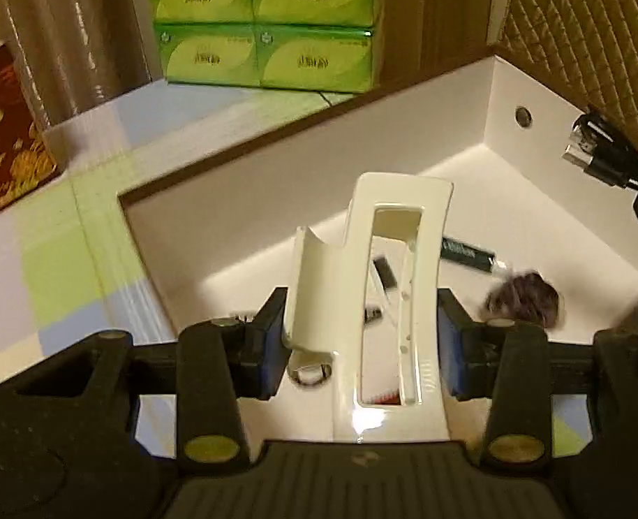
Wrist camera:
Please report the distance between the lens and point (338, 162). (Unit: centimetres)
40.2 cm
Please report the distance between the lens and point (559, 292). (Unit: centimetres)
38.2 cm
Please report the distance between the lens and point (300, 112). (Unit: centimetres)
55.1 cm
Please report the distance between the lens and point (279, 398). (Unit: centimetres)
35.0 cm
Please report the distance between the lens and point (534, 344). (Unit: centimetres)
9.0 cm
Please report the distance between the lens and point (303, 190). (Unit: centimetres)
40.4 cm
